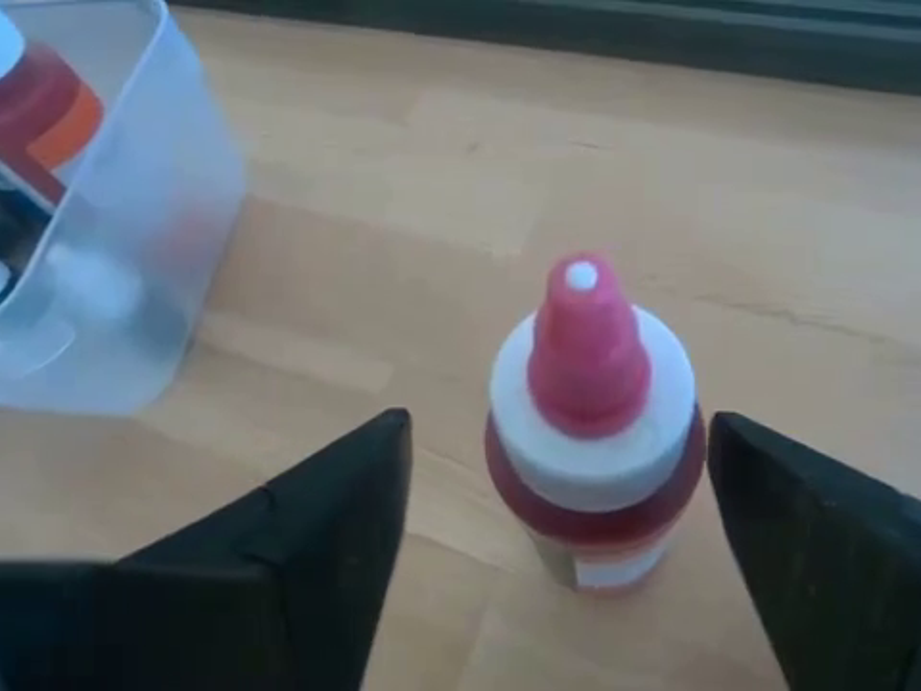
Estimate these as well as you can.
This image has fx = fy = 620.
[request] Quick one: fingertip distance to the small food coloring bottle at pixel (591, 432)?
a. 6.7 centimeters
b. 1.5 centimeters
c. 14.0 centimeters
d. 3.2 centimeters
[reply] d. 3.2 centimeters
